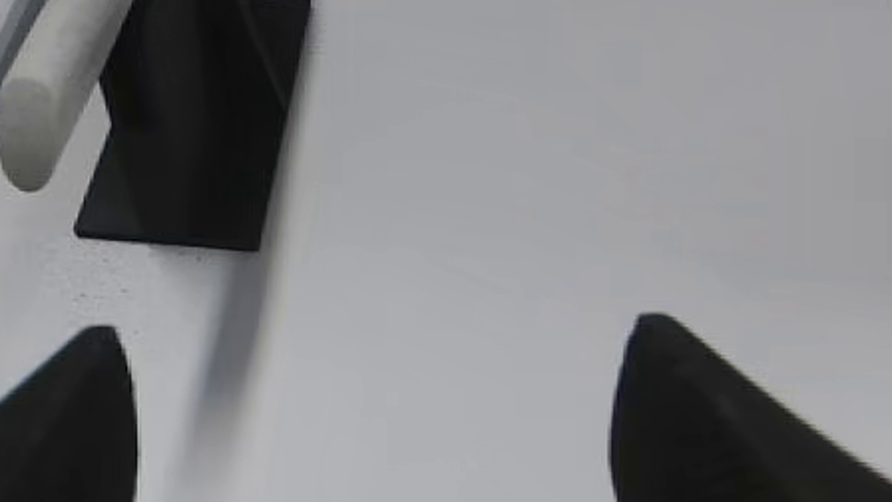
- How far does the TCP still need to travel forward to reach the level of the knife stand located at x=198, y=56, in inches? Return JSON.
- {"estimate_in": 11.4}
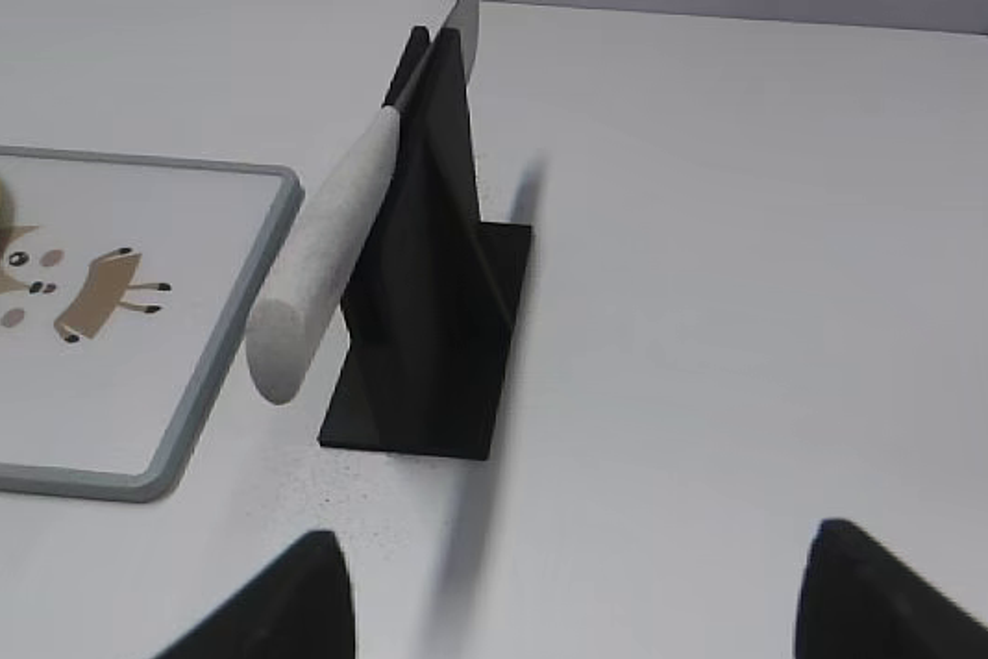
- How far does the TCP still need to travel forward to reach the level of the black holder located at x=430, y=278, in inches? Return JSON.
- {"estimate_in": 11.5}
